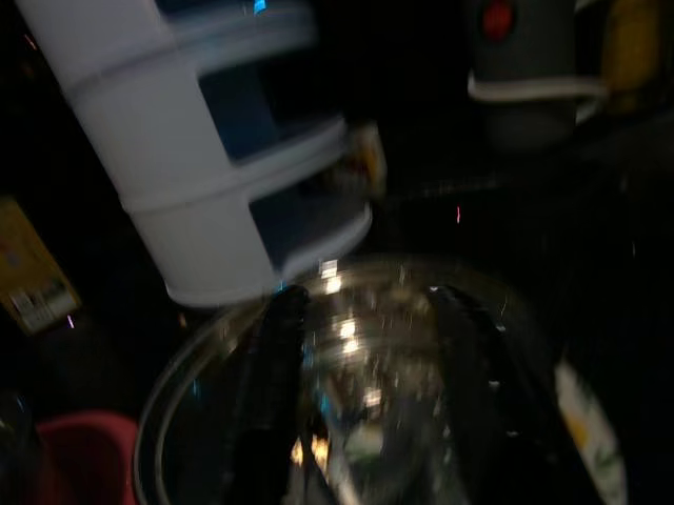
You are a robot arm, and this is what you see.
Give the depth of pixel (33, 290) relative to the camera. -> 17.8 in.
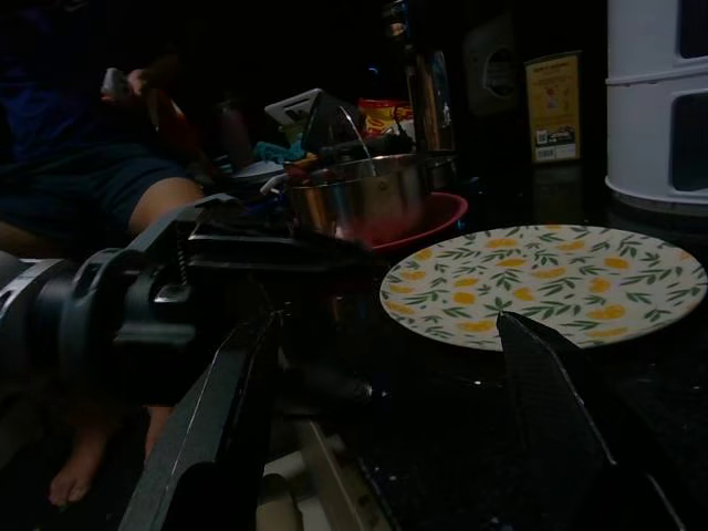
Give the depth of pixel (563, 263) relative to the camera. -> 12.2 in.
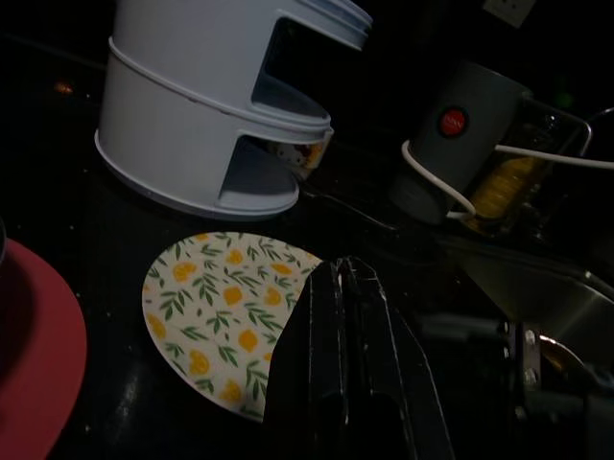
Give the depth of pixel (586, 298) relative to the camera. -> 31.2 in.
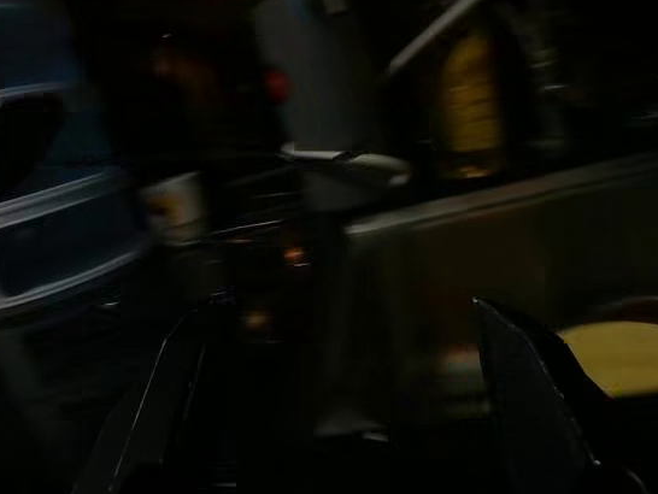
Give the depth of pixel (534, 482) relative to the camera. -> 3.1 in.
